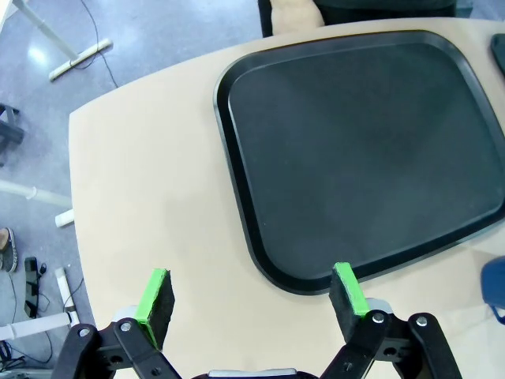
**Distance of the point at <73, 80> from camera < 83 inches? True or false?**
true

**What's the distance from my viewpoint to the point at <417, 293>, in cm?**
About 25.2 centimeters.

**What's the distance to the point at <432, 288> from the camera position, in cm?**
It's roughly 25.1 centimeters from the lens.

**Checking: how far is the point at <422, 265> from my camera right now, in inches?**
Approximately 10.1 inches.

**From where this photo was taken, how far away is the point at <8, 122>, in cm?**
About 135.8 centimeters from the camera.

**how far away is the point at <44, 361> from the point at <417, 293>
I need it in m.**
About 1.900 meters, straight-line.

